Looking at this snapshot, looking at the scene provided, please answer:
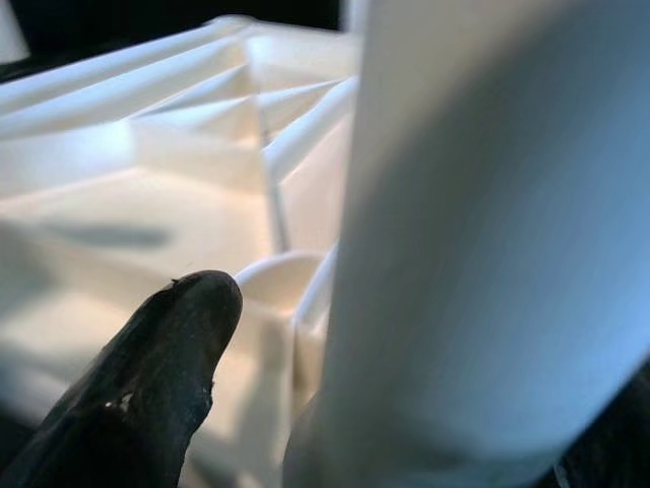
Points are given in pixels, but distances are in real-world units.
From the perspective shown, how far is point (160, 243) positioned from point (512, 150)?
0.165m

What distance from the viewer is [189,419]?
0.235 feet

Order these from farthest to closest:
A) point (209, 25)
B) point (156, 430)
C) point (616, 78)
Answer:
point (209, 25)
point (156, 430)
point (616, 78)

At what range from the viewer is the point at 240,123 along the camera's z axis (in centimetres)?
27.3

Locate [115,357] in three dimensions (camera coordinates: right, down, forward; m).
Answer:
(-0.033, 0.019, 0.064)

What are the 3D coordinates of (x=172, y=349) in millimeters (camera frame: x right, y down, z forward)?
(-26, 19, 70)

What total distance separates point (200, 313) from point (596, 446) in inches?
2.73

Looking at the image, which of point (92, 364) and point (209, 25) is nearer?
point (92, 364)

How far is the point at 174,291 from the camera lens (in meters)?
0.080

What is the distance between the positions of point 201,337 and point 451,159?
0.056 meters

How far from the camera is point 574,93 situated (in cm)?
4.5

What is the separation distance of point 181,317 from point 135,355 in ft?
0.036

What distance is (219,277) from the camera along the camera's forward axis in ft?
0.313

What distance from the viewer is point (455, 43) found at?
51 mm

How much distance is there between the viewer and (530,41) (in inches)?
1.79

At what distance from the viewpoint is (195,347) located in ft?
0.252

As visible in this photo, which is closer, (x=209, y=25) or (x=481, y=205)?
(x=481, y=205)

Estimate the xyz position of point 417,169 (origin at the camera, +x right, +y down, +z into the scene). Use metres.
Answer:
(0.012, -0.009, 0.055)

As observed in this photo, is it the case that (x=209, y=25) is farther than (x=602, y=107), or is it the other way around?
(x=209, y=25)

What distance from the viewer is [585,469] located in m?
0.062

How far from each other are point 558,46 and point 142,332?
7.1cm

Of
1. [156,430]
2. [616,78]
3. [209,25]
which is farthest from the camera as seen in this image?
[209,25]

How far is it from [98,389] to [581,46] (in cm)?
7.5
